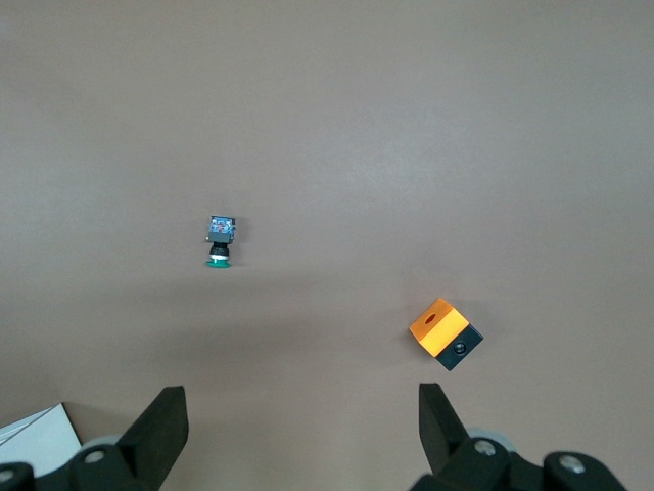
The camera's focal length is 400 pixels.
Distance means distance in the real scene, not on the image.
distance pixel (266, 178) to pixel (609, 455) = 74.2 cm.
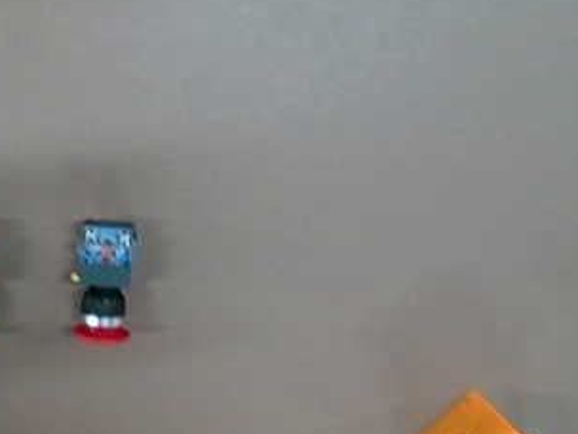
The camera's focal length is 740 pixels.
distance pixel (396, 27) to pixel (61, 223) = 24.5 cm.
